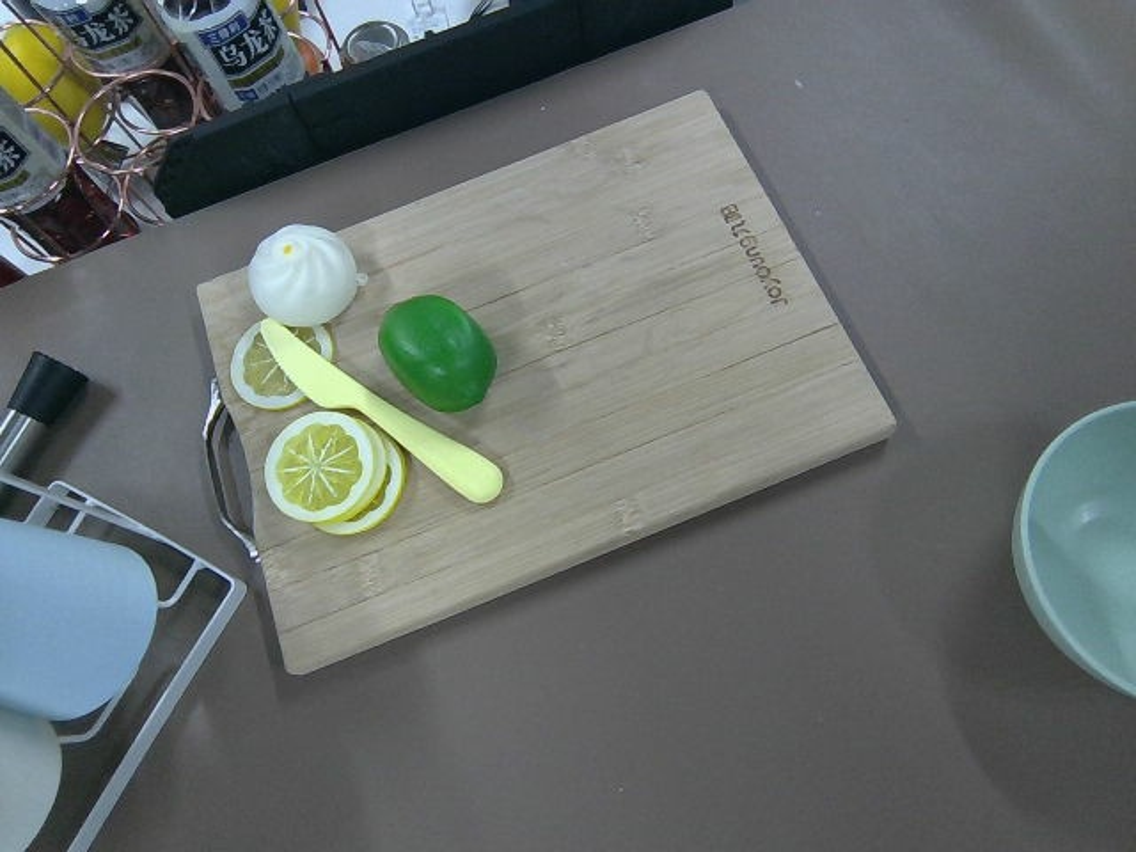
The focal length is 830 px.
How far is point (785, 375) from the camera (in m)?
0.436
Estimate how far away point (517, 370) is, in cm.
45.2
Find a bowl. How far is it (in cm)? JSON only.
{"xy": [1074, 519], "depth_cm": 40.8}
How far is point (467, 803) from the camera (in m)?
0.392
